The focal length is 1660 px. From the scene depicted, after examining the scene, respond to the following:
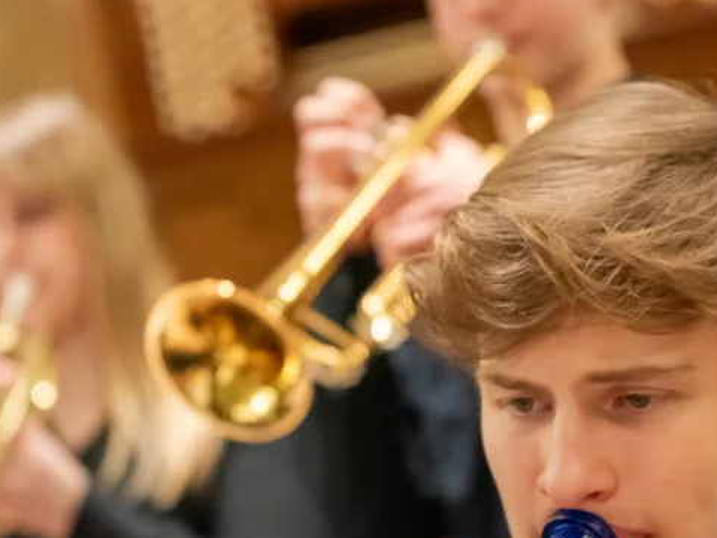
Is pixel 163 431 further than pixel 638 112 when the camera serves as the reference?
Yes

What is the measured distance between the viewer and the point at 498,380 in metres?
1.15

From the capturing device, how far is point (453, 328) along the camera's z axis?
3.94 ft

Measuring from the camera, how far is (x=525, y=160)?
4.07ft

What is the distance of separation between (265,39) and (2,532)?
14.7 ft

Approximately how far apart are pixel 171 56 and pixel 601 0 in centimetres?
442

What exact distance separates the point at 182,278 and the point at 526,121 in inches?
126

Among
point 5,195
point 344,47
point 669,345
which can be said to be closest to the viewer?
point 669,345

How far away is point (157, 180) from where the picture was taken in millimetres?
4917

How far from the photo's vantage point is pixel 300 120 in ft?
6.36

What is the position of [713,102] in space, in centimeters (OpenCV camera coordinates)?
(29, -14, 135)

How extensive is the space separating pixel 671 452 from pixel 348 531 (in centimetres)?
82

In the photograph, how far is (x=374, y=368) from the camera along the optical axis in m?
1.93

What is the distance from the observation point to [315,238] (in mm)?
1874

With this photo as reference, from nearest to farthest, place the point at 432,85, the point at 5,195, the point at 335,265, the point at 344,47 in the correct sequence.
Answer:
the point at 335,265
the point at 5,195
the point at 432,85
the point at 344,47

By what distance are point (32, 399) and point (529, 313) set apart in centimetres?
120

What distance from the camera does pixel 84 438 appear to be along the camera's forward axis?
2.25 m

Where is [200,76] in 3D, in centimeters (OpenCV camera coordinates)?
(-59, -71, 628)

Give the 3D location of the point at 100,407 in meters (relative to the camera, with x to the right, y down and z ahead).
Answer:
(-0.35, 0.19, 2.27)

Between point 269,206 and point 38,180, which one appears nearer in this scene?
point 38,180

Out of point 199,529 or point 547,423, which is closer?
point 547,423

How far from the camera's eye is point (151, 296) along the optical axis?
232cm

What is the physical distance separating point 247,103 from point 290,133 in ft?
5.43
